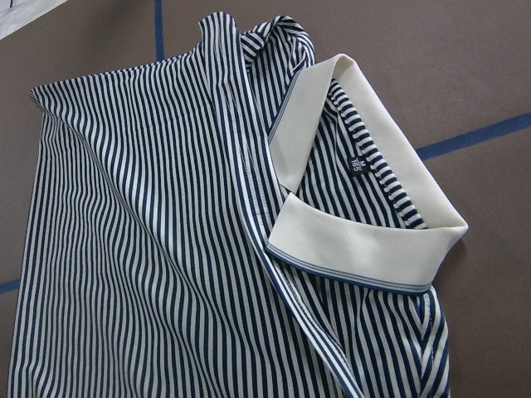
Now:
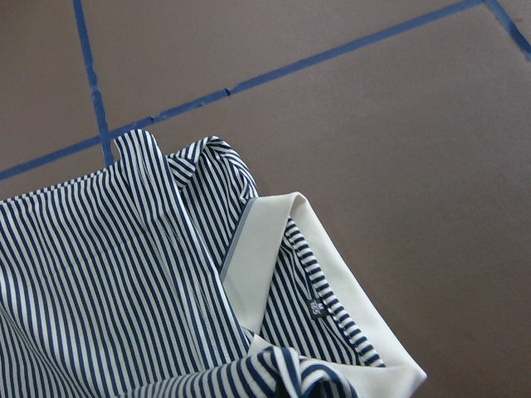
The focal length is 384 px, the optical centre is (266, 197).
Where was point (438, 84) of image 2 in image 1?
out of view
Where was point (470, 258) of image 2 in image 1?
out of view
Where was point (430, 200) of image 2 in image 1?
out of view
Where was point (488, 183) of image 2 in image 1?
out of view
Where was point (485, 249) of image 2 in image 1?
out of view
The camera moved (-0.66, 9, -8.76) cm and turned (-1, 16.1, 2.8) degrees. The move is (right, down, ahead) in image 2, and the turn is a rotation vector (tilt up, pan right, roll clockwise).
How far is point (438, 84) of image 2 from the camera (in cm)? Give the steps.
Match in image 1: out of view, so can't triangulate
Depth by eye ≈ 34.4 cm
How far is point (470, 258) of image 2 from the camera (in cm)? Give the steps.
Match in image 1: out of view, so can't triangulate
Depth by eye ≈ 28.9 cm
